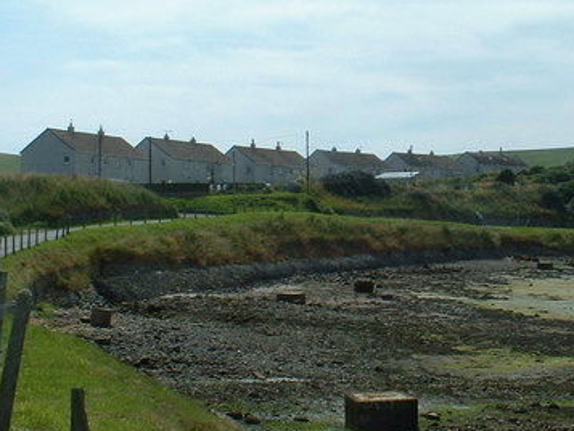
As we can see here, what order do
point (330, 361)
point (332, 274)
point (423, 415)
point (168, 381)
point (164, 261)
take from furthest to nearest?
point (332, 274) → point (164, 261) → point (330, 361) → point (168, 381) → point (423, 415)

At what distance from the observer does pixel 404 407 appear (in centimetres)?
1850

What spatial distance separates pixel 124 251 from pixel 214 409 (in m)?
32.6

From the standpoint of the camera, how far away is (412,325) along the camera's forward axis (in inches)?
1473

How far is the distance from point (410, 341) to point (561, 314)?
12604 millimetres

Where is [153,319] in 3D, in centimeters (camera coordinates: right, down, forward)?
(-489, 382, 3873)

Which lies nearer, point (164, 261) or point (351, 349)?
point (351, 349)

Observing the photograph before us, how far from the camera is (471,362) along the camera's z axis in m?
28.1

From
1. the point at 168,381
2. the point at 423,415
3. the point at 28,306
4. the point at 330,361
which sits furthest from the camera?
the point at 330,361

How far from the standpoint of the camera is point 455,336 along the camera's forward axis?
1339 inches

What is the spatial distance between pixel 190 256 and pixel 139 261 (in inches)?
217

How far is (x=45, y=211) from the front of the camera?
246 ft

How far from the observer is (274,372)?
25.7 meters

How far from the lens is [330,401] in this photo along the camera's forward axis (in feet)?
71.2

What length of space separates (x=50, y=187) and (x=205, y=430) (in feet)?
221

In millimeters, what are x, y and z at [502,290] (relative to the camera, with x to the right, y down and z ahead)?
(11798, 4104, 56378)

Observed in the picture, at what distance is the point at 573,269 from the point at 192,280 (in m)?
35.6

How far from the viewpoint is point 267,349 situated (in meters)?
30.2

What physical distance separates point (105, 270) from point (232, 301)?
6.86 metres

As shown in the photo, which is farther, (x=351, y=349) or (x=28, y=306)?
(x=351, y=349)

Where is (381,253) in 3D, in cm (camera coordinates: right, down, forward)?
(713, 285, 7788)

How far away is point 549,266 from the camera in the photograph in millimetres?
76457

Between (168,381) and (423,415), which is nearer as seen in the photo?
(423,415)
